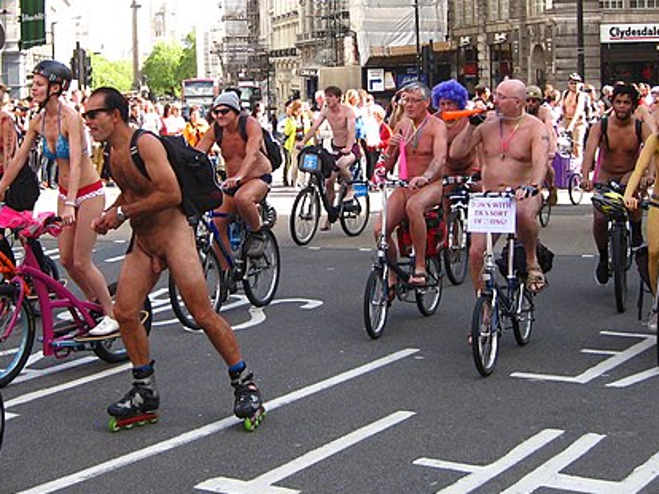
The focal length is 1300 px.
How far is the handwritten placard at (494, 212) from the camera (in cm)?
859.4
